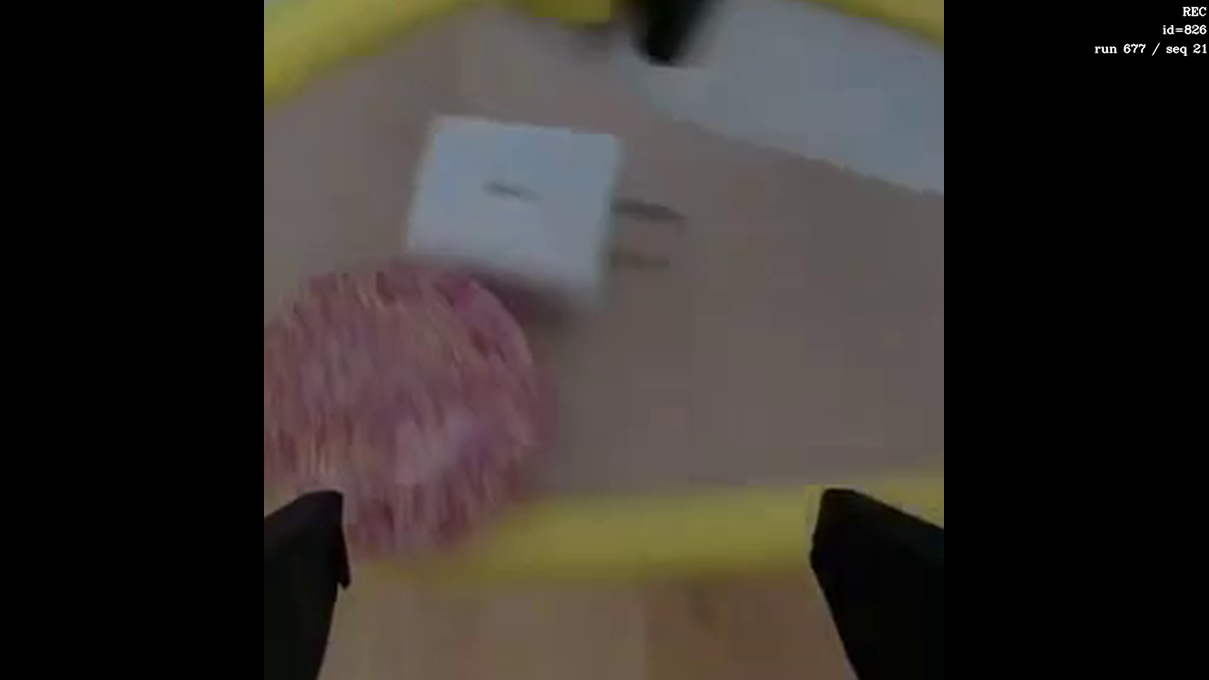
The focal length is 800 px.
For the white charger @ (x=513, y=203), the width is 0.054 m.
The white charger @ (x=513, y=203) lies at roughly 0.209 m from the camera.
